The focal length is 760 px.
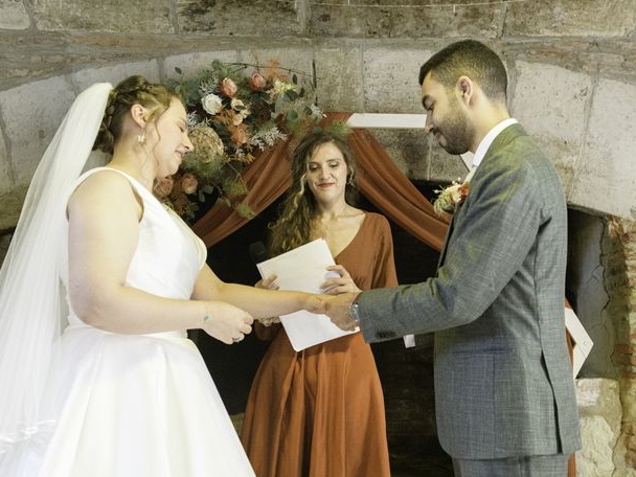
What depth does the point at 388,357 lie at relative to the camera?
5.10 meters

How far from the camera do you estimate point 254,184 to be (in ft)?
11.9

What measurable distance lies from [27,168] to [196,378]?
174cm

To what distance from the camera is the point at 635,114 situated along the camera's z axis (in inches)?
151

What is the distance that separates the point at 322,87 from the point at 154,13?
0.91 m

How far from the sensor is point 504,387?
2.20 meters

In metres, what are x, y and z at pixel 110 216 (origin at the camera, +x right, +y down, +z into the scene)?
(-0.58, -0.06, 2.13)

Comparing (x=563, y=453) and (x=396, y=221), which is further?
(x=396, y=221)

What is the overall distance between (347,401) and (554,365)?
1.20 metres

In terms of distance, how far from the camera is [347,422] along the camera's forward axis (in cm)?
323

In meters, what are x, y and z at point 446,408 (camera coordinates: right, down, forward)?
(0.39, 0.52, 2.33)

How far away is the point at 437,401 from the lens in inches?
93.4

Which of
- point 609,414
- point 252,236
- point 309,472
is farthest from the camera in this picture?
point 252,236

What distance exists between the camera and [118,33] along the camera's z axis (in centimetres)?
371

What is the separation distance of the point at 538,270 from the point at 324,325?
3.85 feet

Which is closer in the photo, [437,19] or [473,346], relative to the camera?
[473,346]

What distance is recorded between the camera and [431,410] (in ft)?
16.6

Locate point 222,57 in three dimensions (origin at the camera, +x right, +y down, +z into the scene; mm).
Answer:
(-476, -903, 3795)

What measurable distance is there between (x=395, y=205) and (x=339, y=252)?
1.54 ft

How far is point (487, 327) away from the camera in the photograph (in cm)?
227

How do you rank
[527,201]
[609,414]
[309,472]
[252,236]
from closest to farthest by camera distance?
[527,201], [309,472], [609,414], [252,236]

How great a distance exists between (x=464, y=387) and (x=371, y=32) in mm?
2232

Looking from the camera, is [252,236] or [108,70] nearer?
[108,70]
